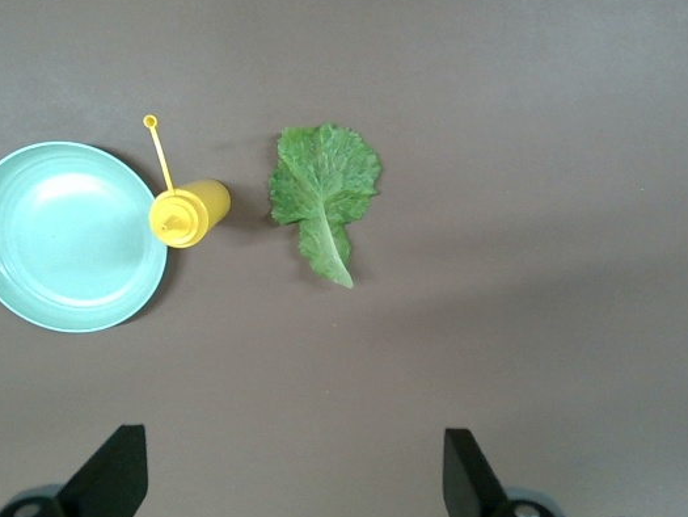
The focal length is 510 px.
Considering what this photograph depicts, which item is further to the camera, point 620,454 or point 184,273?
point 620,454

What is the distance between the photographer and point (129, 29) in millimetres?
499

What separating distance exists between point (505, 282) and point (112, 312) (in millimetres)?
437

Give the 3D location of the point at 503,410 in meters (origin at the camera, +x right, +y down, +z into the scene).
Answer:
(0.194, 0.183, 0.618)

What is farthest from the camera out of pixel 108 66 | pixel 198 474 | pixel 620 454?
pixel 620 454

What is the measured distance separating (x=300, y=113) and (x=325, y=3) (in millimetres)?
112

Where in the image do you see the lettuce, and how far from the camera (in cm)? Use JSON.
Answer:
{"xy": [325, 185], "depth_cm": 52.7}

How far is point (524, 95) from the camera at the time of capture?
0.545 meters

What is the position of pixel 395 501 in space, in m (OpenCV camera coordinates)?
(0.063, 0.303, 0.632)

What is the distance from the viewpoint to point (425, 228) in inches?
22.26

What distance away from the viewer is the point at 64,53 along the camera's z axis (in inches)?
19.62

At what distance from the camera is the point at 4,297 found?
519 millimetres

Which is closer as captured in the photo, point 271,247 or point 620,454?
point 271,247

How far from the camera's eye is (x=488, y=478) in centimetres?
12.0

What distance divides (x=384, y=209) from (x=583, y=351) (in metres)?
0.298

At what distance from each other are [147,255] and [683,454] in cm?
70.1

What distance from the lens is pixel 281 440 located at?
0.602 meters

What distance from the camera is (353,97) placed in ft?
1.742
